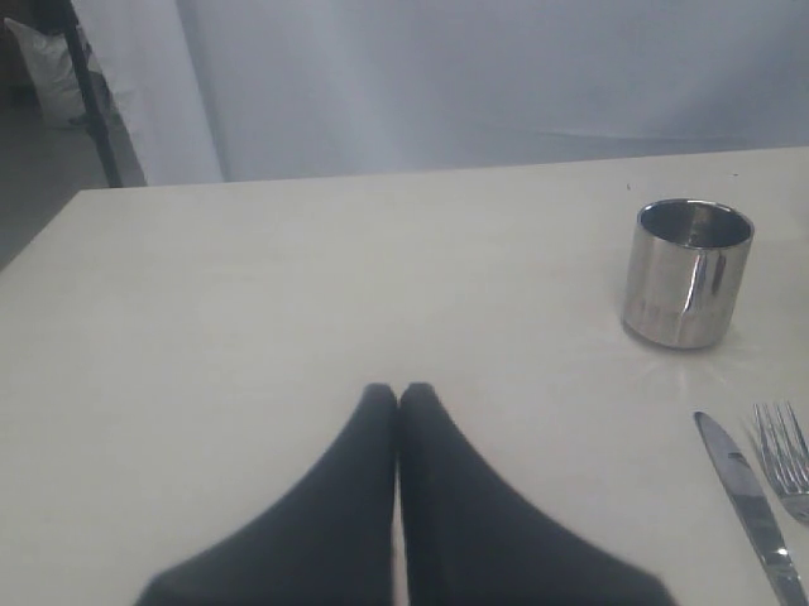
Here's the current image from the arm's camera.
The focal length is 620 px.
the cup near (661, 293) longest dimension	10.1 cm
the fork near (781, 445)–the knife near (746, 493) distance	4.3 cm
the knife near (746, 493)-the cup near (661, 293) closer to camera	The knife
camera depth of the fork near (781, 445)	33.7 cm
